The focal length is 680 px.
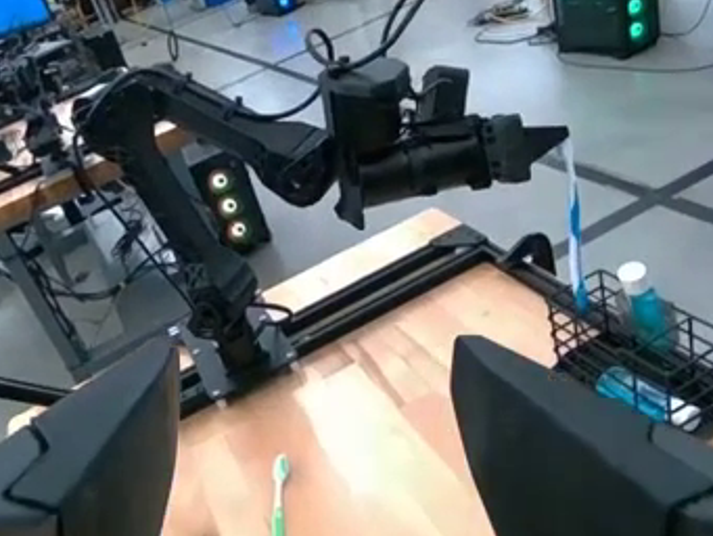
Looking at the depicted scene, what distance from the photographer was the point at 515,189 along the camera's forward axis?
113.43 inches

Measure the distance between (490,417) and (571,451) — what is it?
0.063 feet

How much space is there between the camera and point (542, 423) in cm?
8.4

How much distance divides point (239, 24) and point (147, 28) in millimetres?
881

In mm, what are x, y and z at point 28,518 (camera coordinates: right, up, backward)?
(-26, -20, -52)

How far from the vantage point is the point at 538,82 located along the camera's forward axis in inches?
147.17

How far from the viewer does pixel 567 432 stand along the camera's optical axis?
0.259ft

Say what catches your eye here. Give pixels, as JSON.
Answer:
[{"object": "white toothbrush", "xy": [571, 216]}]

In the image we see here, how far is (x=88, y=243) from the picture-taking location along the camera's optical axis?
10.169ft

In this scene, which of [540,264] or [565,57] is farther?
[565,57]

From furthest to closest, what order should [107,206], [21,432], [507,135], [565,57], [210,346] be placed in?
[565,57], [107,206], [210,346], [507,135], [21,432]

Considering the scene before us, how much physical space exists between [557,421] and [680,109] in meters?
3.328

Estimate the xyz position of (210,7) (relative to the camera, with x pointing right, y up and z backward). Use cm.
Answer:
(-143.7, 255.2, -642.8)

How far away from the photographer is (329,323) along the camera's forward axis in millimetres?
936

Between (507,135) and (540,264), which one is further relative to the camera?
(540,264)

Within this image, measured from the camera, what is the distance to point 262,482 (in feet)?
2.451

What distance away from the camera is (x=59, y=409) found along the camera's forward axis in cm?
7.4

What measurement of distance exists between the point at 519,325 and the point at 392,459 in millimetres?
243
